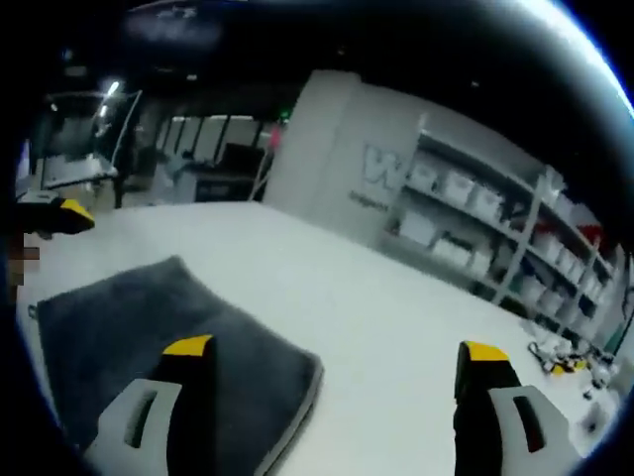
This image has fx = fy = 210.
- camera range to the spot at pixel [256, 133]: 323.6 cm.
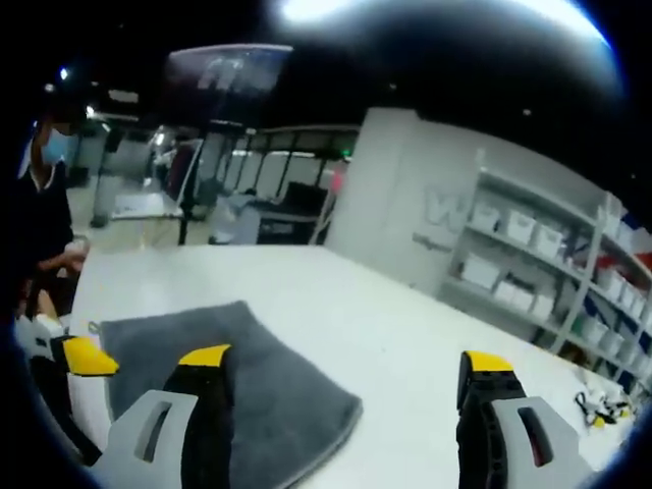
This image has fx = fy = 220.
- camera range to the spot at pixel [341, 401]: 27.2 cm.
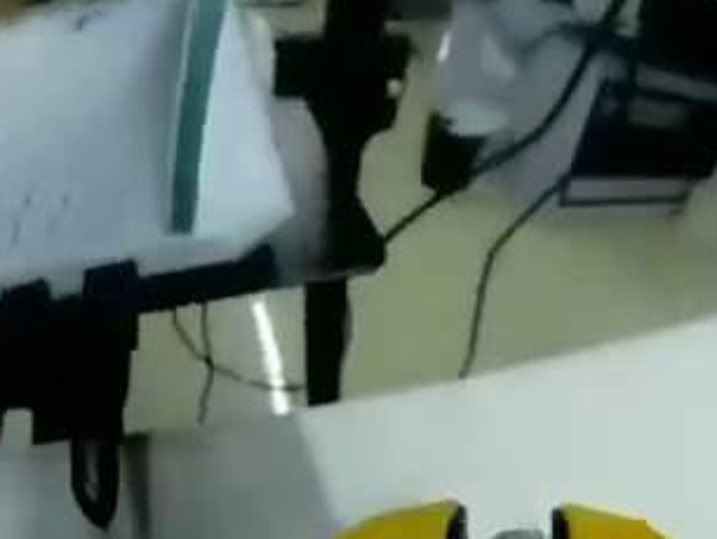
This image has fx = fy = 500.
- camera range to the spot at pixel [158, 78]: 18.0 cm.
